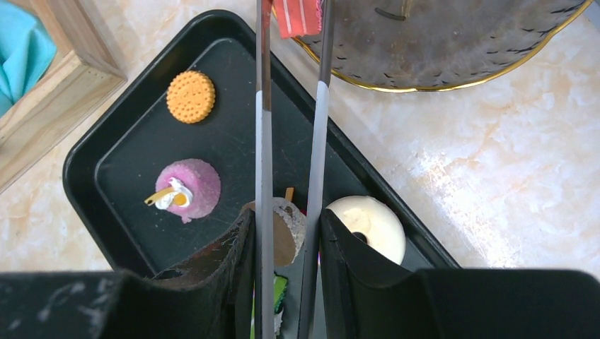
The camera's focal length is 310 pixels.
I'd like the real length of the white doughnut, please.
Answer:
56 mm
40 mm wide hole, the white doughnut pass or not
Write 1 for yes and 0 for no.
Answer:
1
From where the camera stands, is the black tray or the white doughnut closer?
Answer:
The white doughnut
Tell me the distance from the viewpoint to the pink sweet at (194, 172).
Answer:
262 mm
